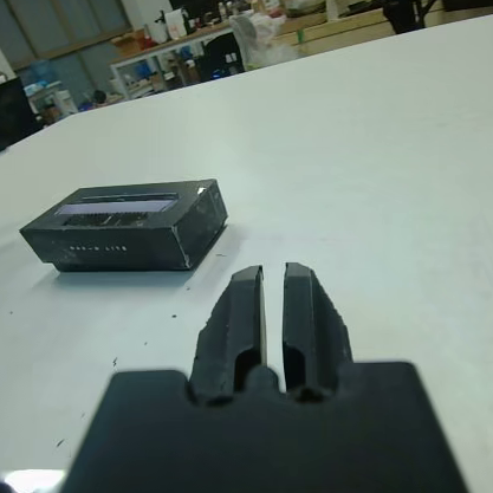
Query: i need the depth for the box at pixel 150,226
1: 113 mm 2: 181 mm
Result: 2
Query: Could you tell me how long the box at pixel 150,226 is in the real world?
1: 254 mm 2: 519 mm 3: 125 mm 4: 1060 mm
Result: 3
